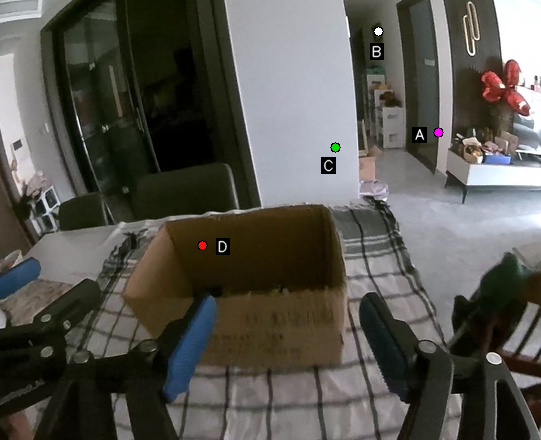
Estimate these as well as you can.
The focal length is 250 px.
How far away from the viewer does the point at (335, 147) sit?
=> 1.30 metres
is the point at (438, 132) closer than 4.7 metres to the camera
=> yes
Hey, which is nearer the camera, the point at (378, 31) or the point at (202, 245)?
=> the point at (202, 245)
